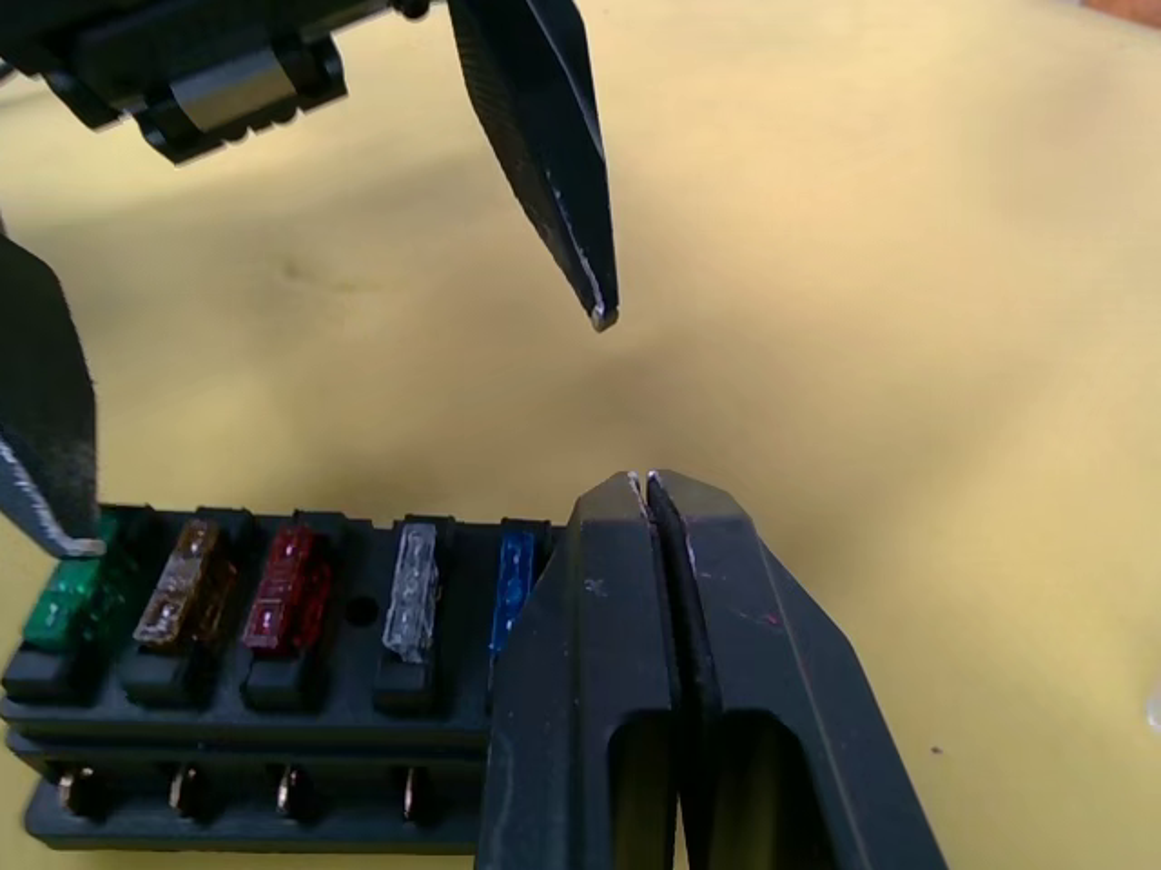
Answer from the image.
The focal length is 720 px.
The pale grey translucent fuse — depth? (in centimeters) approximately 9.3 centimeters
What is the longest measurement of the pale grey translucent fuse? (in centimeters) approximately 2.0 centimeters
